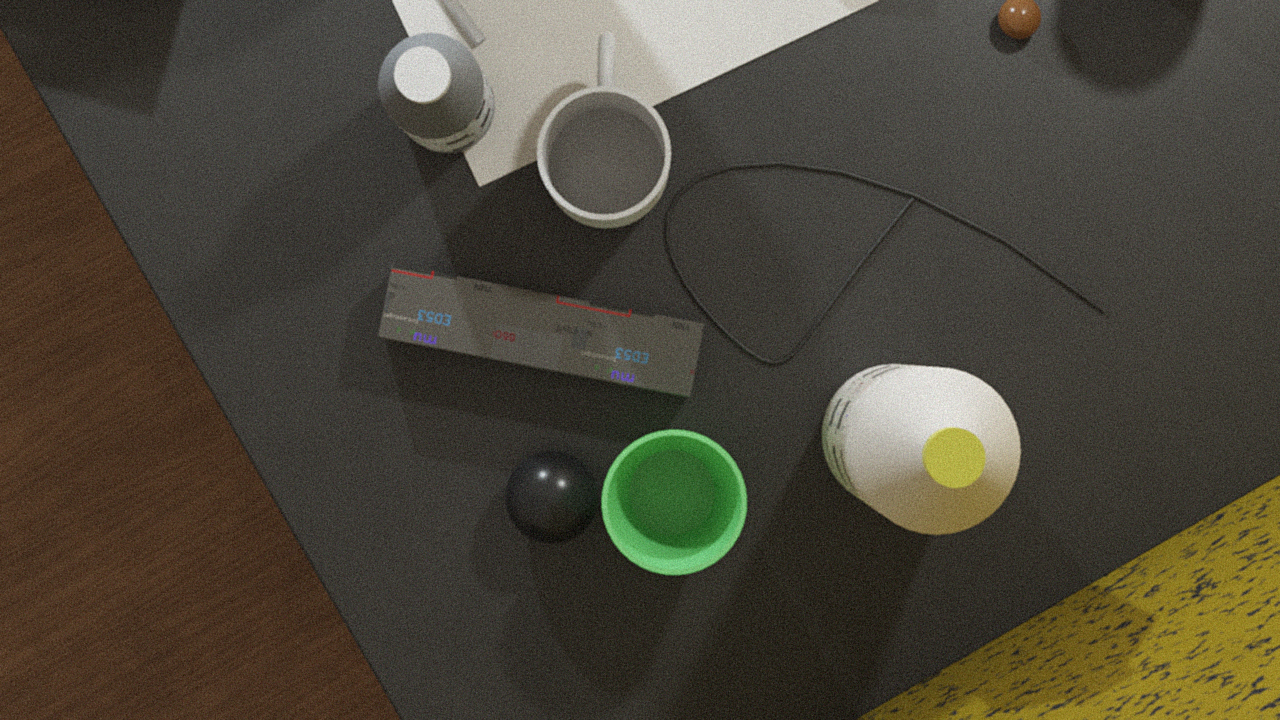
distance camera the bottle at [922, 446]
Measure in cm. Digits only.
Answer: 127
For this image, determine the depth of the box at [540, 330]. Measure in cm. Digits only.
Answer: 152
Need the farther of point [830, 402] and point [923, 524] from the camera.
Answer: point [830, 402]
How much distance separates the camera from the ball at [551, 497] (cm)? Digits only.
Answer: 151
